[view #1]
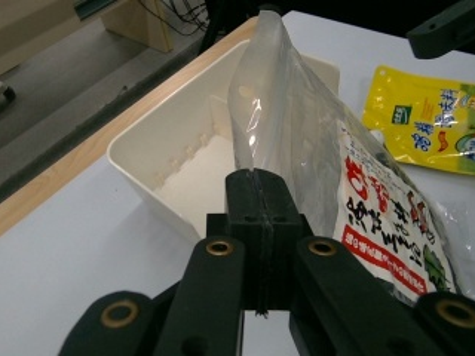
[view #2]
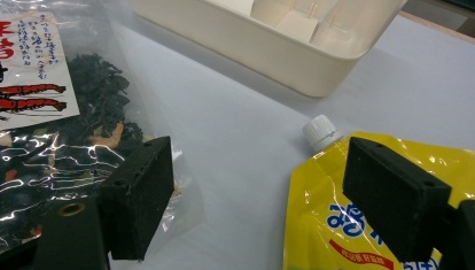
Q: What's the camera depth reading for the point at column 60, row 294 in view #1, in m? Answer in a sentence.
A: The depth at the point at column 60, row 294 in view #1 is 0.31m.
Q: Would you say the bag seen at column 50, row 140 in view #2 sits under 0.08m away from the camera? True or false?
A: False.
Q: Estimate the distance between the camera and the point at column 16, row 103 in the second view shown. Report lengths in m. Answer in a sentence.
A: By my estimate, the point at column 16, row 103 in the second view shown is 0.16m from the camera.
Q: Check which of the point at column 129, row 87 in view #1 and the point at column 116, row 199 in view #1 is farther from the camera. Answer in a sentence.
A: Comparing the point at column 116, row 199 in view #1 and the point at column 129, row 87 in view #1, the more distant object is the point at column 129, row 87 in view #1.
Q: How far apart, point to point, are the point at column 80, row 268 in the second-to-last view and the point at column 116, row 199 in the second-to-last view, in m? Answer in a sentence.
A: The estimated distance from the point at column 116, row 199 in the second-to-last view to the point at column 80, row 268 in the second-to-last view is 0.09m.
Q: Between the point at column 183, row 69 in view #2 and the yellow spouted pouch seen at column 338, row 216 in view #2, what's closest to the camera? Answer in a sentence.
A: Between the point at column 183, row 69 in view #2 and the yellow spouted pouch seen at column 338, row 216 in view #2, the one more in the foreground is the yellow spouted pouch seen at column 338, row 216 in view #2.
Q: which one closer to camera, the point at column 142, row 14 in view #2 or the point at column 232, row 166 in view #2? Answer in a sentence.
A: Of the point at column 232, row 166 in view #2 and the point at column 142, row 14 in view #2, the one nearer the lens is the point at column 232, row 166 in view #2.
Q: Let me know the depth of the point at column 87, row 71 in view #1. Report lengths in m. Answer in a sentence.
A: Relative to the camera, the point at column 87, row 71 in view #1 sits at a depth of 1.65m.
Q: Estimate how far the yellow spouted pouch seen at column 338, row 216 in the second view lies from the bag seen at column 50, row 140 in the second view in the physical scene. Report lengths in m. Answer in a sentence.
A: Measured point to point, the bag seen at column 50, row 140 in the second view and the yellow spouted pouch seen at column 338, row 216 in the second view are 0.18m apart.
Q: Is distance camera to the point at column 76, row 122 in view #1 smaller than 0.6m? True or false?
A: False.
